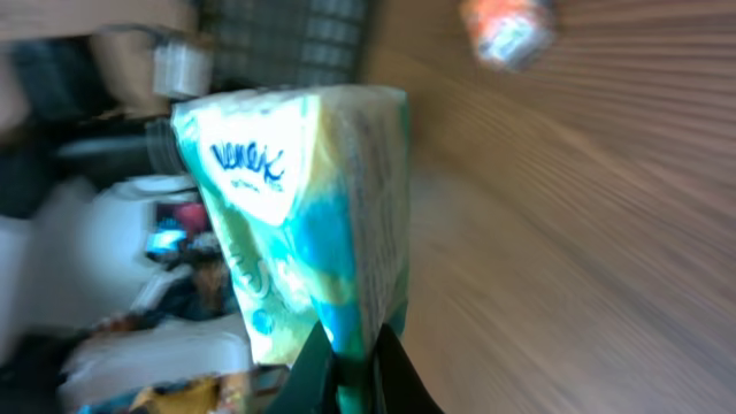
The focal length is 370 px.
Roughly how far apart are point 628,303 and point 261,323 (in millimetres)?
224

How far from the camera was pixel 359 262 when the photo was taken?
7.9cm

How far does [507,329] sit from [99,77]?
1.277ft

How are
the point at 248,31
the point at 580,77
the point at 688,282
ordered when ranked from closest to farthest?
the point at 688,282, the point at 580,77, the point at 248,31

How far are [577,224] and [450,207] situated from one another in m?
0.136

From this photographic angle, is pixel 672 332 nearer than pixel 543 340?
Yes

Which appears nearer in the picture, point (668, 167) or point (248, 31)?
point (668, 167)

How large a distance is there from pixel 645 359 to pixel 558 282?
67 millimetres

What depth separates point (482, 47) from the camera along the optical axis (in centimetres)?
35.0

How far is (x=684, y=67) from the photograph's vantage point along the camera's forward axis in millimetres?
206

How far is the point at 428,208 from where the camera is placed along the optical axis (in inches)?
16.25

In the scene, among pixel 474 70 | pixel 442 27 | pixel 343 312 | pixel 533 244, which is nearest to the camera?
pixel 343 312

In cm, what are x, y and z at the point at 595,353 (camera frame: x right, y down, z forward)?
(15.1, 9.7, 24.2)

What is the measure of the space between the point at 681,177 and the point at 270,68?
1.649ft

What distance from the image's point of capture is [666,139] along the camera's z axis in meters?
0.212

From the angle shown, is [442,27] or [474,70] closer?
[474,70]

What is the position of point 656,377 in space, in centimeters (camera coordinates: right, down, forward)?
(16.7, 9.9, 21.1)

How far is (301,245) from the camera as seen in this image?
7.5 centimetres

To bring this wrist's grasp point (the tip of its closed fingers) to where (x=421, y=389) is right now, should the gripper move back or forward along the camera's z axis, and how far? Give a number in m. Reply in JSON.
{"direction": "back", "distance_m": 0.032}

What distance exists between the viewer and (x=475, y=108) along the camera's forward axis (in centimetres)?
35.2

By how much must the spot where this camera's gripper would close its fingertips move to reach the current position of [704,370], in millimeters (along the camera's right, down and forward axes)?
(177, 51, 98)

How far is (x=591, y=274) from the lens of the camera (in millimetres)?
247

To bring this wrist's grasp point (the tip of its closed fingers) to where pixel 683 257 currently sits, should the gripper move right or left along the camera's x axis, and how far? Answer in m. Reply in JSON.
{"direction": "right", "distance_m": 0.175}

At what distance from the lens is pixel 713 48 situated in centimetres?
19.6

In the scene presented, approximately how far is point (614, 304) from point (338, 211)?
9.28 inches

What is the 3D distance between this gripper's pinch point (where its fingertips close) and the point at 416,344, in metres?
0.354

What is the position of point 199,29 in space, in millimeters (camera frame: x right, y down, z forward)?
(-216, -231, 485)
